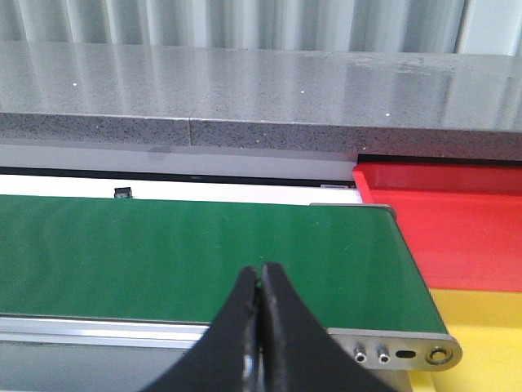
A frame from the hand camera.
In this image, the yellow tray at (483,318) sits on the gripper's right.
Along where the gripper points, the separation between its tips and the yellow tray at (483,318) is 18 cm.
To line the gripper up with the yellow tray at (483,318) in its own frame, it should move 18 cm right and 15 cm down.
